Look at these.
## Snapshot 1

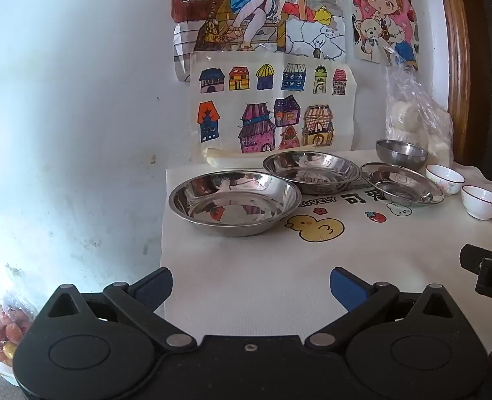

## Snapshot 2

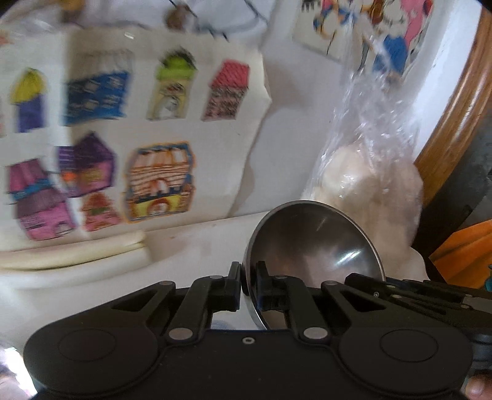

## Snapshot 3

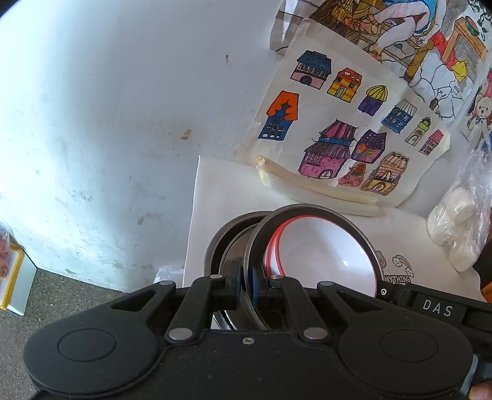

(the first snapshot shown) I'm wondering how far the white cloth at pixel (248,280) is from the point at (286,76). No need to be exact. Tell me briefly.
Around 0.41 m.
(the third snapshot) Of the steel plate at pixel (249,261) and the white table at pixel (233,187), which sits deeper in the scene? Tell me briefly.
Probably the white table.
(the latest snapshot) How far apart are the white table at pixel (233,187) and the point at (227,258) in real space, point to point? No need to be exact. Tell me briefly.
Around 0.12 m.
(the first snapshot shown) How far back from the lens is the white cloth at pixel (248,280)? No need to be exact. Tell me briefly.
0.21 m.
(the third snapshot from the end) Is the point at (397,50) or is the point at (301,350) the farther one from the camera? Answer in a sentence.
The point at (397,50) lies farther out.
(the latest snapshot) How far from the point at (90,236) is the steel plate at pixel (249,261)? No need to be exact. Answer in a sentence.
That's roughly 0.50 m.
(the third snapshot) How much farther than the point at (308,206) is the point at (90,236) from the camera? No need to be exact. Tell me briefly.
Around 0.28 m, I think.
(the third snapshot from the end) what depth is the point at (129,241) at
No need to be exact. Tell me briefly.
Approximately 0.52 m.
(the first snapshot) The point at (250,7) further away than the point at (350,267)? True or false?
true
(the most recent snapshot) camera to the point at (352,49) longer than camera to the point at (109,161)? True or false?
false
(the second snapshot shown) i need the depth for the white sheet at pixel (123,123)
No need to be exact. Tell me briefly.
0.17 m from the camera.
